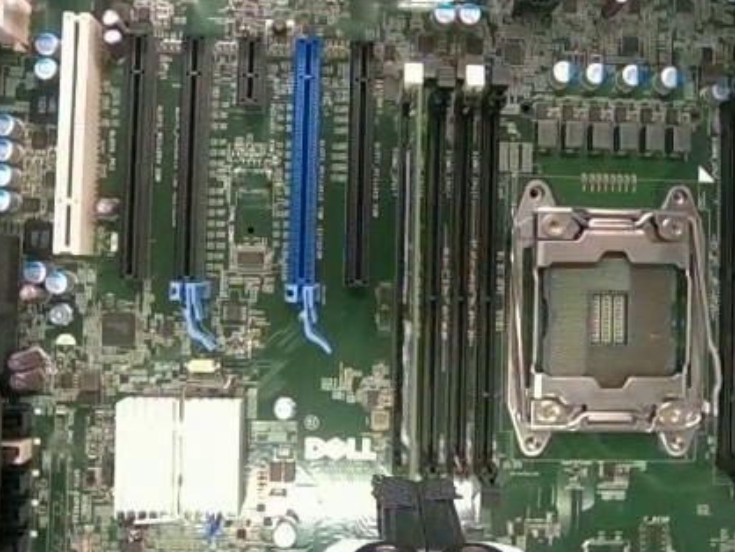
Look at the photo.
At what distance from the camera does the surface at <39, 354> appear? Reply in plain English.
The camera sees the surface at <39, 354> at a depth of 0.257 m.
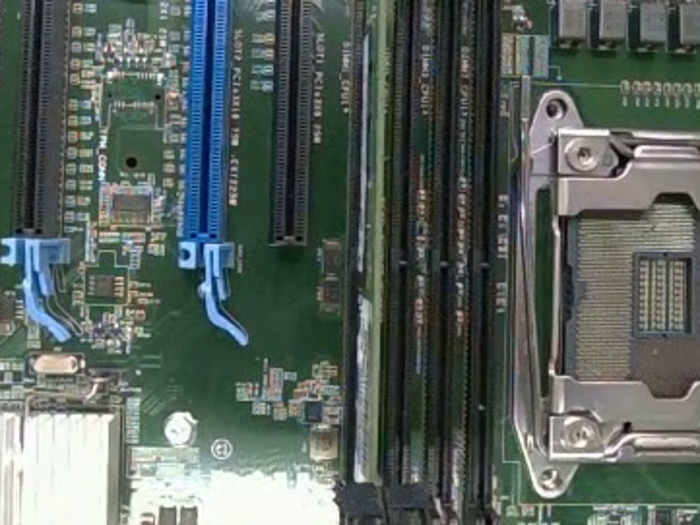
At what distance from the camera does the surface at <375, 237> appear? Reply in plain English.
The camera sees the surface at <375, 237> at a depth of 0.192 m.
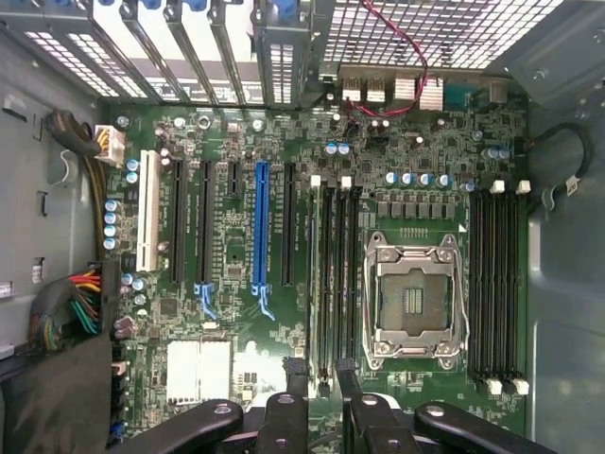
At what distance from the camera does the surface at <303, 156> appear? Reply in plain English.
The camera sees the surface at <303, 156> at a depth of 0.285 m.
